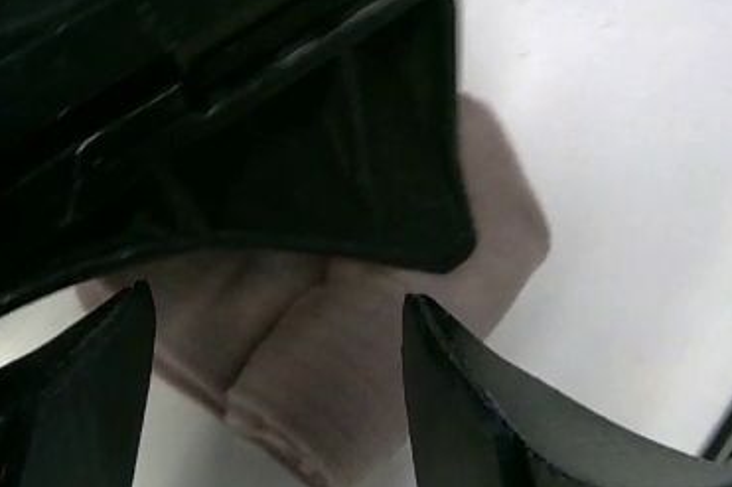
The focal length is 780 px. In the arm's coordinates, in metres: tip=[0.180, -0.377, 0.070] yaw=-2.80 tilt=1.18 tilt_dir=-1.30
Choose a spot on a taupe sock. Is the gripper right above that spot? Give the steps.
Taupe sock: pixel (281, 340)
Spot straight below the gripper: (251, 337)
Gap right in the picture: about 0.006 m
Gap up in the picture: about -0.001 m
Picture right, in the arm's axes = (cos(yaw), sin(yaw)) = (cos(-2.80), sin(-2.80)) = (-0.942, -0.335)
Picture up, in the arm's axes = (-sin(yaw), cos(yaw)) = (0.335, -0.942)
Move = gap right * picture right + gap up * picture up = 0.006 * (-0.942, -0.335) + (-0.001) * (0.335, -0.942) = (-0.006, -0.001) m
New position = tip + move = (0.180, -0.377) + (-0.006, -0.001) = (0.174, -0.378) m
Distance to move = sqrt((-0.006)^2 + (-0.001)^2) = 0.006 m
Lined up (within 0.02 m)? 0.006 < 0.02, so yes
